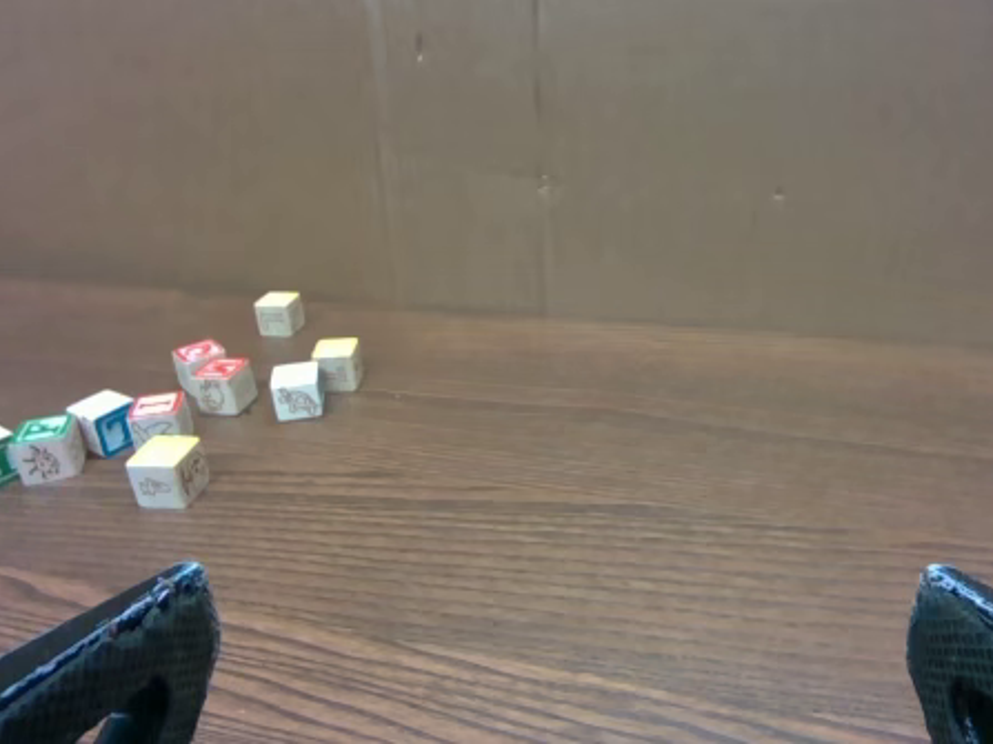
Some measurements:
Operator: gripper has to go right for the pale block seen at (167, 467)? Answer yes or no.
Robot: No
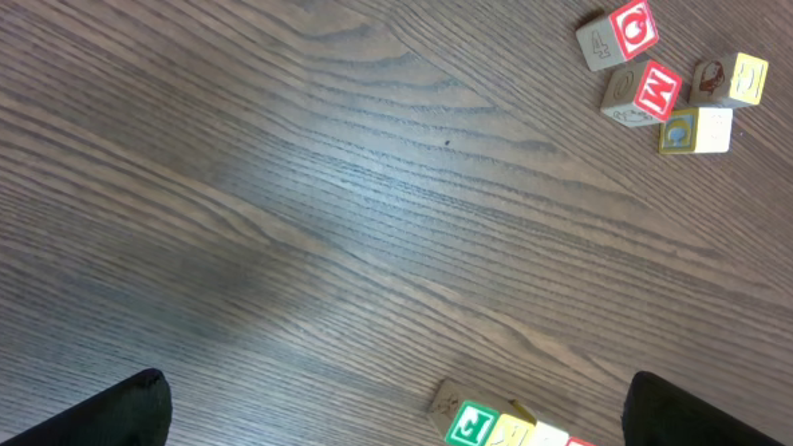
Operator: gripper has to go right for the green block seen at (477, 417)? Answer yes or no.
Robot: Yes
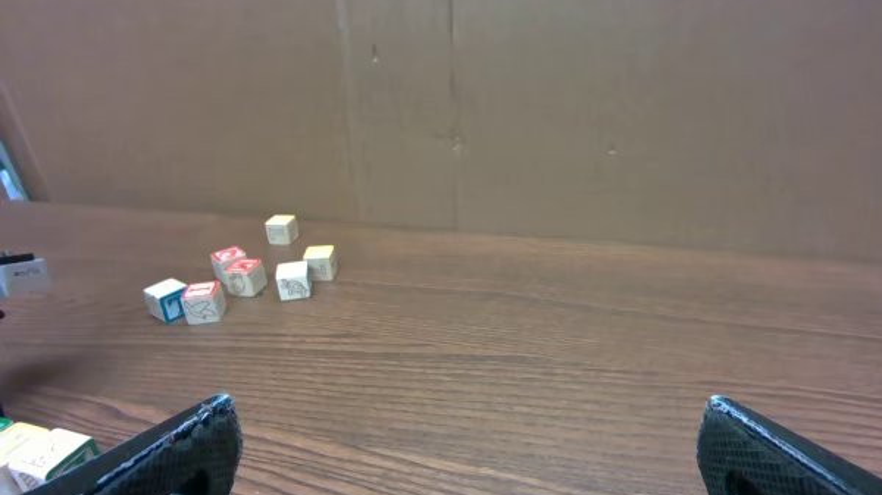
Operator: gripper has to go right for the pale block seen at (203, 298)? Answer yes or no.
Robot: No
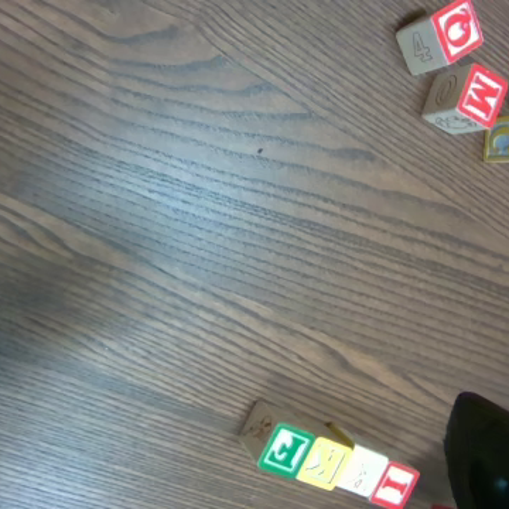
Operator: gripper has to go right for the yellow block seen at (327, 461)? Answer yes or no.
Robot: Yes
